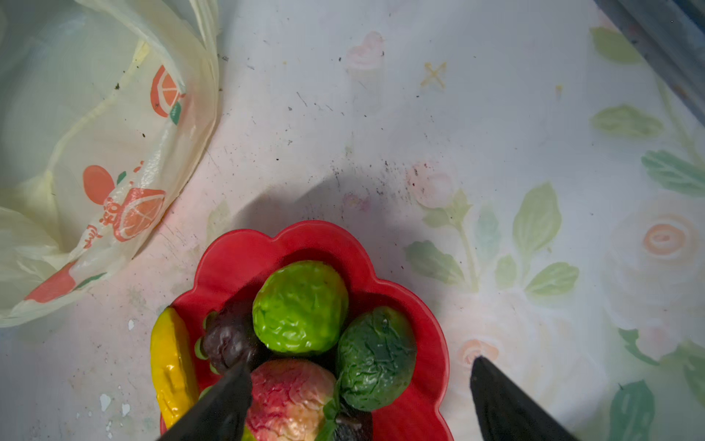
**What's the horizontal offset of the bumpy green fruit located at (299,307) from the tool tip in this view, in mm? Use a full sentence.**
Measured sideways from the fingers, the position of the bumpy green fruit located at (299,307) is 38 mm to the left.

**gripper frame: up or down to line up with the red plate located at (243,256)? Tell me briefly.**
Move the gripper down.

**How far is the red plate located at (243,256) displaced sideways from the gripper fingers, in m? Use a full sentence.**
Relative to the jaws, the side-to-side position of the red plate located at (243,256) is 0.100 m to the left.

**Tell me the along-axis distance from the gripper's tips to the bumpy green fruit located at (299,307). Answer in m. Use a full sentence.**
Measured along the approach axis, the fingertips are short of the bumpy green fruit located at (299,307) by 0.065 m.

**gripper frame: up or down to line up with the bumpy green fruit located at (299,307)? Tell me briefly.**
Shift down.

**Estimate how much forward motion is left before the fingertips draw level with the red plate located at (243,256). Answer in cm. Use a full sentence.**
Along the tool axis, the red plate located at (243,256) sits beyond the tool tip by 12.2 cm.

